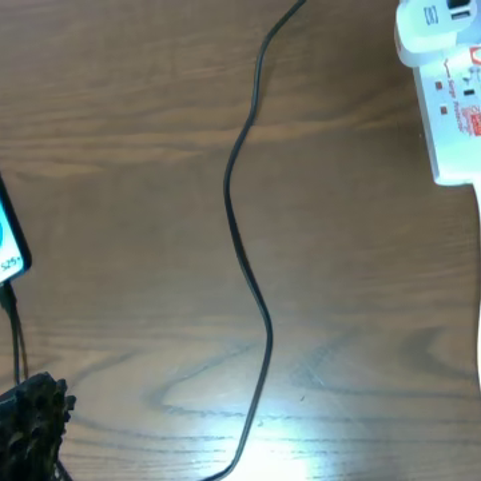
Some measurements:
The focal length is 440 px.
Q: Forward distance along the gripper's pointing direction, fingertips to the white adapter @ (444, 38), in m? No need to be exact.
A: 0.30 m
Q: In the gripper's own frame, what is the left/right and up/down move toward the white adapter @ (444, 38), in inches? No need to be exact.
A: 5 in right, then 3 in up
